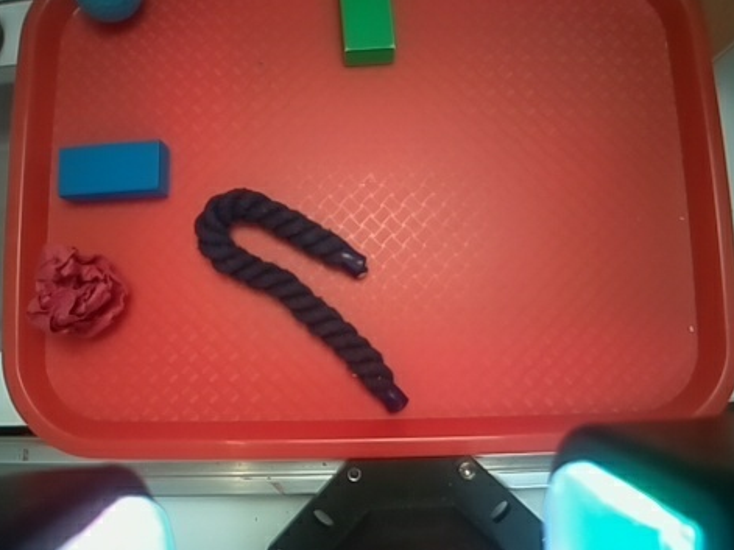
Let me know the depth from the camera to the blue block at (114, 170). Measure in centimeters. It's 28.4 cm away.
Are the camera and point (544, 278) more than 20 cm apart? yep
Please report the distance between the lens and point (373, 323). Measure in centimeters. Roughly 28.2 cm.
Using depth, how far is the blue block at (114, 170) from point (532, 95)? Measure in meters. About 0.239 m apart.
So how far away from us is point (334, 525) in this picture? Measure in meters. Roughly 0.248 m from the viewpoint.
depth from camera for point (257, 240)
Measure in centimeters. It's about 28.5 cm away.
